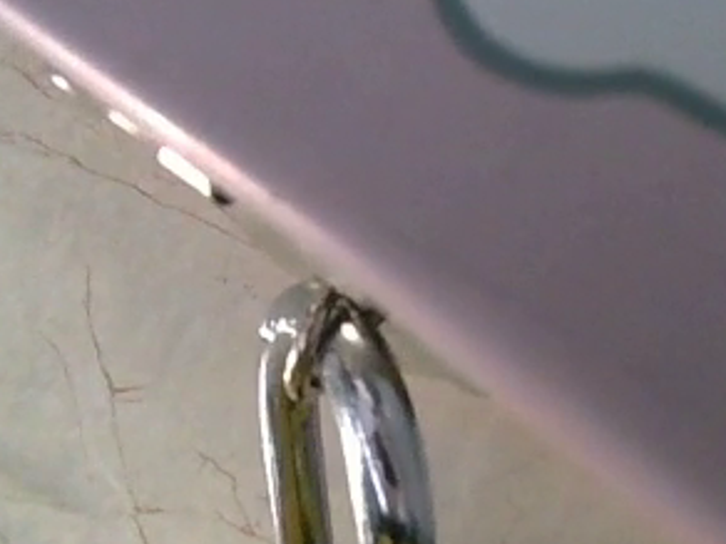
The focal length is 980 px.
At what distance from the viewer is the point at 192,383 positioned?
0.114 meters

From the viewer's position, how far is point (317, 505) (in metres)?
0.098

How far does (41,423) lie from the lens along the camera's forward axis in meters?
0.118

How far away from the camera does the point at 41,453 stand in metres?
0.117

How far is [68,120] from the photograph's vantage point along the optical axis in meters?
0.129

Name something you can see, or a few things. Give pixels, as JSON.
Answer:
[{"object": "light blue tin", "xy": [724, 145]}]

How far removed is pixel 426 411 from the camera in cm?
10.5

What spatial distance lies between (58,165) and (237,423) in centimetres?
4.3

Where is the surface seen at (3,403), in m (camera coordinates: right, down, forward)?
(-0.044, 0.016, 0.121)

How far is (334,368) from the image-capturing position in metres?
0.071

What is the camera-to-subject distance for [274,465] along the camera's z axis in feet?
0.318

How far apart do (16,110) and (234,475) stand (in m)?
0.058

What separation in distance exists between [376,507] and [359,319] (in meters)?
0.014

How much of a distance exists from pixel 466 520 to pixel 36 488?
0.053 meters

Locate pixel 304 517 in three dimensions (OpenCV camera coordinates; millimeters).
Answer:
(-6, 25, 97)
